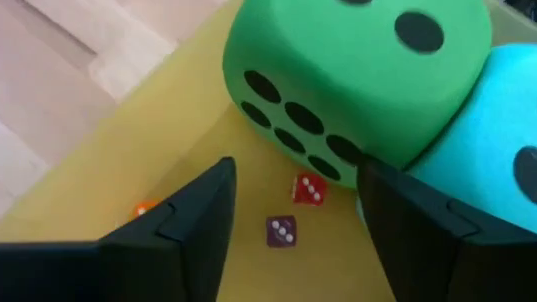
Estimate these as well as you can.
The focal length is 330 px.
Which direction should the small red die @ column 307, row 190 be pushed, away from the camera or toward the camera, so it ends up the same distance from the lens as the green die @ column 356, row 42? Toward the camera.
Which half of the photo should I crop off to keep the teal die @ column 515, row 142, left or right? Left.
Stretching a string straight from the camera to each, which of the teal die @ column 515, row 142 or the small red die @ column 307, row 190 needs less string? The teal die.
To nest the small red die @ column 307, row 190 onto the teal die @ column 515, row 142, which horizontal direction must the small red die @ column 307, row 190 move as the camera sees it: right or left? Right.
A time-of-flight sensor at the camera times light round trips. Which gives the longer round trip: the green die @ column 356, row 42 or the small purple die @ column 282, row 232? The small purple die.
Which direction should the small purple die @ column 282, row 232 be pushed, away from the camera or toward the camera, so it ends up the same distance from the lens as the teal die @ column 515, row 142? Toward the camera.
